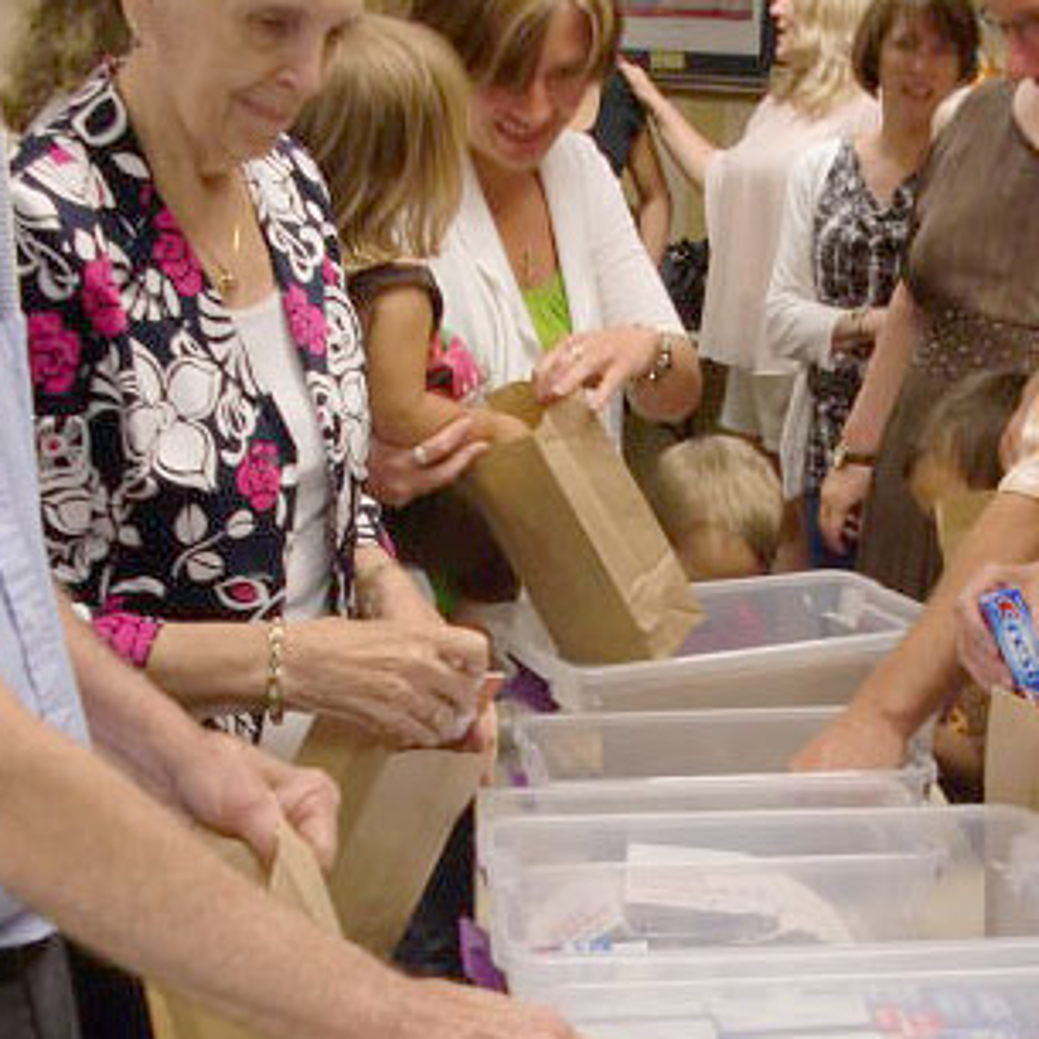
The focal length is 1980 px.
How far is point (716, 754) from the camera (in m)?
1.68
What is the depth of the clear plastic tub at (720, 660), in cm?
174.0
